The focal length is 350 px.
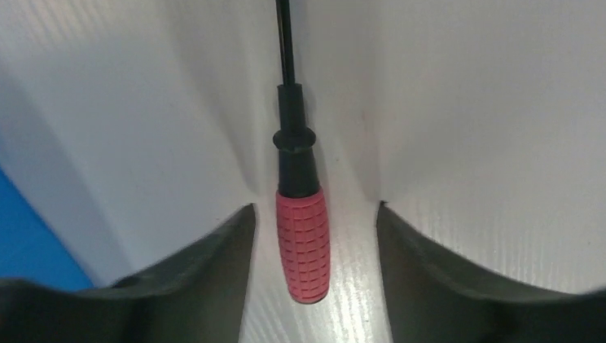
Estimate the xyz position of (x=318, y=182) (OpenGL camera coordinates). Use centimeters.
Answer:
(0.7, -0.4, -14.3)

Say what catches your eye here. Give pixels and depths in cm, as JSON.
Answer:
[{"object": "screwdriver", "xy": [301, 245], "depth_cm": 14.7}]

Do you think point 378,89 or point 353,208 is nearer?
point 378,89

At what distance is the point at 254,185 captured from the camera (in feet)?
0.515

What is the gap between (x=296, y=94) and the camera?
0.128 meters

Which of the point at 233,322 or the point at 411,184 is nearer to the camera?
the point at 233,322

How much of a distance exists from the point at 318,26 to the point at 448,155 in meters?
0.071

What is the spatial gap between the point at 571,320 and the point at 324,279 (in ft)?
0.413

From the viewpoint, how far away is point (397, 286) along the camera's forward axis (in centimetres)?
10.5

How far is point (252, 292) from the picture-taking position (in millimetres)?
192

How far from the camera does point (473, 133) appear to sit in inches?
5.24

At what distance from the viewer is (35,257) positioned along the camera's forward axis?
17.3 cm

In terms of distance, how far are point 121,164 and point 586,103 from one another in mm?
189

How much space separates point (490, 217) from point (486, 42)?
3.01 inches

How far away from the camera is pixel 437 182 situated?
146mm

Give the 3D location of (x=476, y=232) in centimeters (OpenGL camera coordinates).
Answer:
(8.0, -2.8, -15.7)

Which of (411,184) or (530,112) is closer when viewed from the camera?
(530,112)

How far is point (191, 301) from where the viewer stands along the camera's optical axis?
0.245 feet
